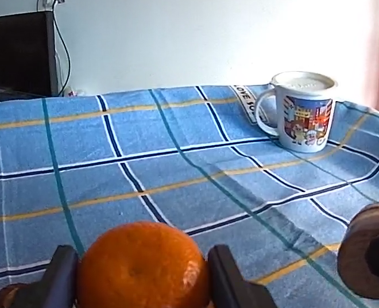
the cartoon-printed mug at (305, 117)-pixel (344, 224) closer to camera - Pixel (344, 224)
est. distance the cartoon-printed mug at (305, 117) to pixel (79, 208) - 0.313m
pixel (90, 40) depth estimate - 1.575m
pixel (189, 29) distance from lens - 1.333m
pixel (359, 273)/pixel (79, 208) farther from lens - Pixel (79, 208)
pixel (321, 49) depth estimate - 1.122m
